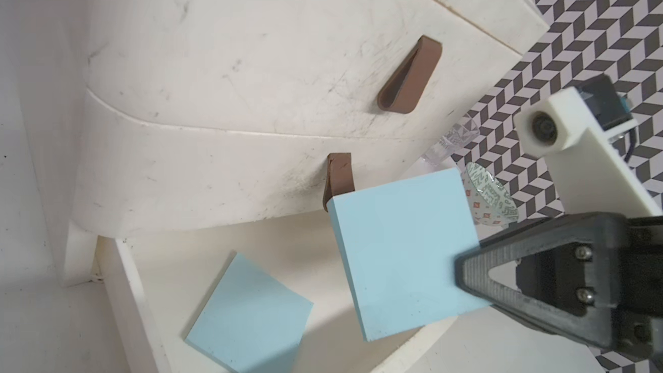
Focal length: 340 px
the light blue note at [401, 223] width across: 8 cm
larger camera distance the light blue note at [401, 223] or the drawer at [163, 270]: The drawer
